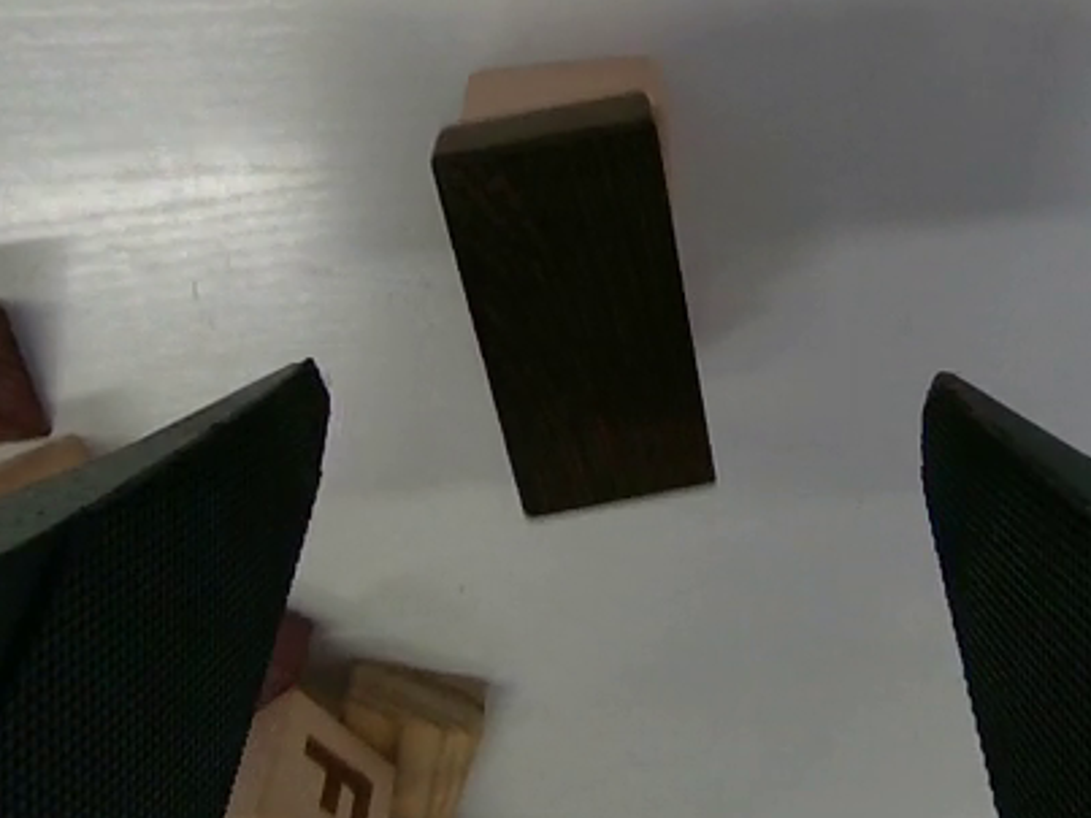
If you listed the objects in the order a Hebrew reader scans a line, which comes first, the tower or the tan lettered block at <328, 792>? -> the tower
If the tan lettered block at <328, 792> were moved slightly rightward in the frame, would it get farther from the tower in the image? -> no
